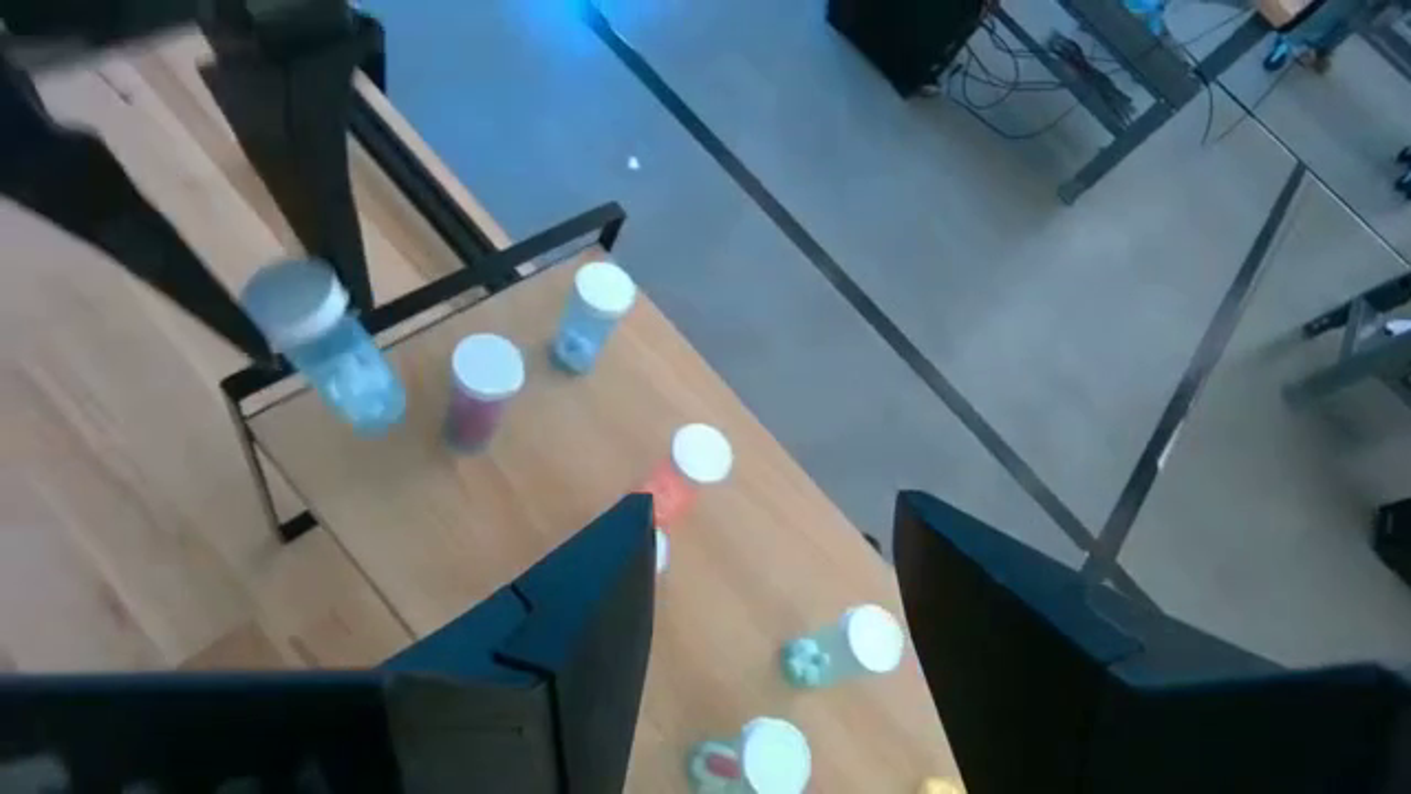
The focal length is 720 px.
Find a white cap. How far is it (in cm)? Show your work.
Location: (488, 362)
Opposite edges: (453, 367), (523, 367)
Apparent size = 523 - 453 = 70 px
Actual size ≈ 2.6 cm
Distance from the camera = focal length × actual size / apparent size = 720 × 2.6 / 70 = 26.7 cm
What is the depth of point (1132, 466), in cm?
219.4
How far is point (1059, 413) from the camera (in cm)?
217.3
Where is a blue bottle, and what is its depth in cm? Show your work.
Location: (605, 290)
Opposite edges: (567, 302), (612, 331)
Apparent size = √((612 - 567)² + (331 - 302)²) = 54 px
Actual size ≈ 2.4 cm
Distance from the camera = focal length × actual size / apparent size = 720 × 2.4 / 54 = 32.0 cm
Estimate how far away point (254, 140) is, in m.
0.20
